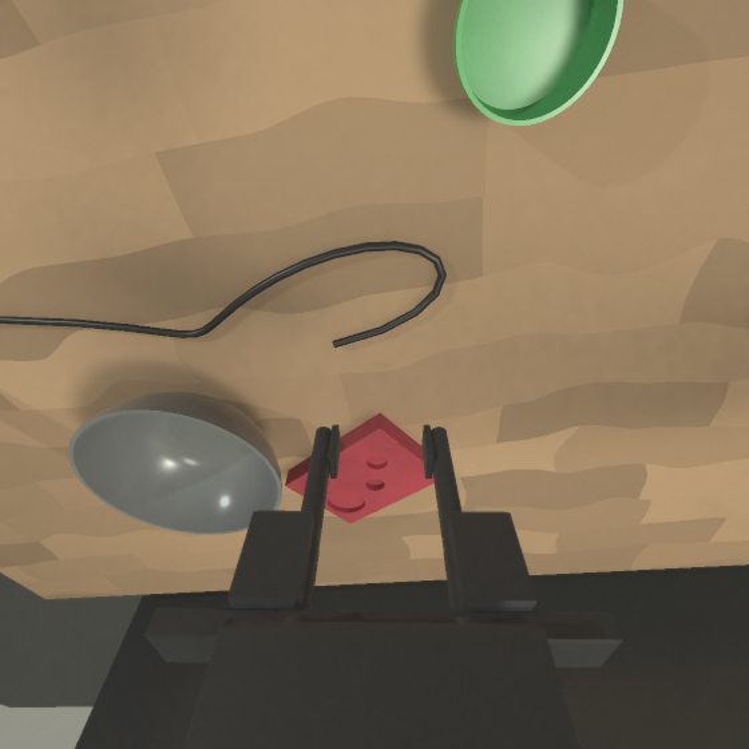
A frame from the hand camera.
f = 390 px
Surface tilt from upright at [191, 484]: 39 degrees
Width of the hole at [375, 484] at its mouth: 0.017 m
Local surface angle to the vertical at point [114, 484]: 20 degrees
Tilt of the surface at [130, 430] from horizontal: 48 degrees
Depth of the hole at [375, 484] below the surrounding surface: 0.006 m
